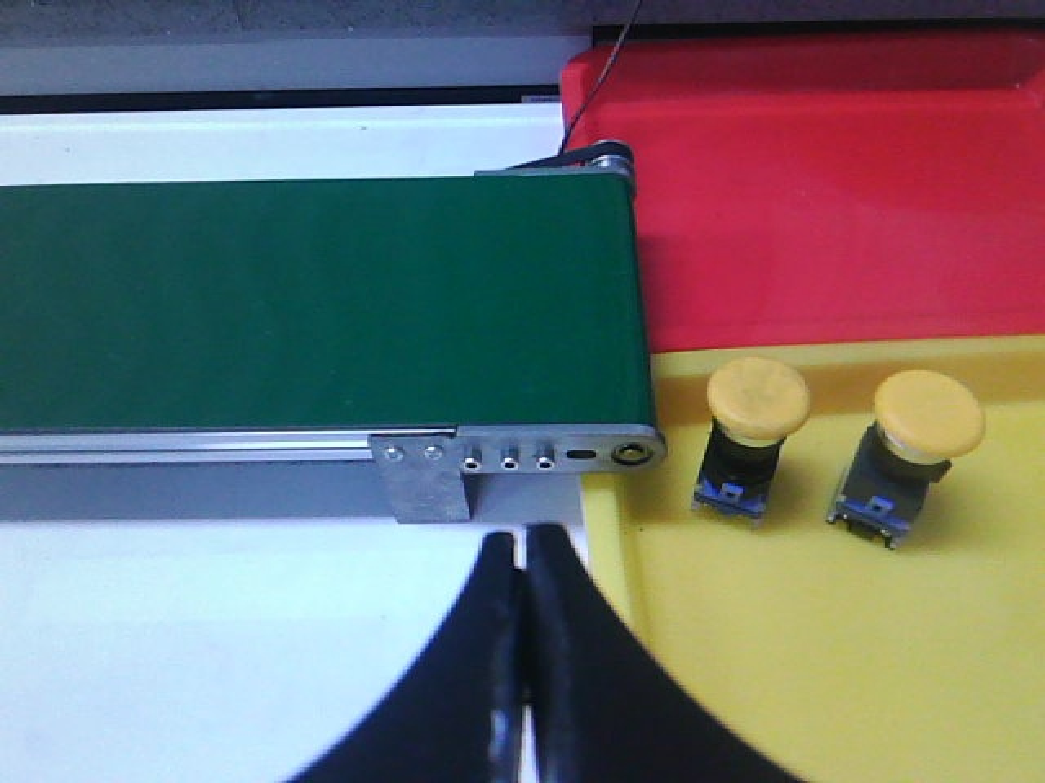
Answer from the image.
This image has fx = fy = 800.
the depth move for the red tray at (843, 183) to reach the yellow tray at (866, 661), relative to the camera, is closer
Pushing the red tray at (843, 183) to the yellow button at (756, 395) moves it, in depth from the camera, closer
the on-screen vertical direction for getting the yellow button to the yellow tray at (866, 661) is down
